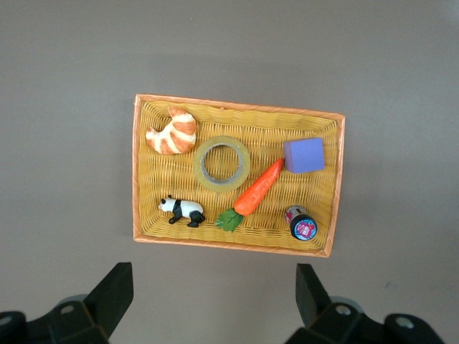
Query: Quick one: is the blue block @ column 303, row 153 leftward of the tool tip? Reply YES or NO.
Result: NO
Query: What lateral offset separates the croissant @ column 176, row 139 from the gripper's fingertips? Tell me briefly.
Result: My estimate is 0.097 m left.
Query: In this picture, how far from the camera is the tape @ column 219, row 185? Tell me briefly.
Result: 0.549 m.
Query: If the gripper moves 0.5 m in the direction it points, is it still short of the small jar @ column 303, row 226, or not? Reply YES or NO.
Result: NO
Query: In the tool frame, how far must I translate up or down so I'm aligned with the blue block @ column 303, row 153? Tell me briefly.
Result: Move the gripper 0.070 m up.
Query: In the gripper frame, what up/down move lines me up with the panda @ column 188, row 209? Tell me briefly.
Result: It's 0.043 m down in the gripper's frame.
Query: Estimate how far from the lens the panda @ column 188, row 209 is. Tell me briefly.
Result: 0.566 m.
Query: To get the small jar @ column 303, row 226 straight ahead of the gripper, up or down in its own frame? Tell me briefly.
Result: The gripper should go down.
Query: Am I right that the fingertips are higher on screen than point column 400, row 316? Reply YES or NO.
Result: YES.
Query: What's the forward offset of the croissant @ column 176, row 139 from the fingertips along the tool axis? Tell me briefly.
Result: About 0.376 m along the axis.
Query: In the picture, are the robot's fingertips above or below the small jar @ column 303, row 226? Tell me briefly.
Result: In the picture, the robot's fingertips are below the small jar @ column 303, row 226.
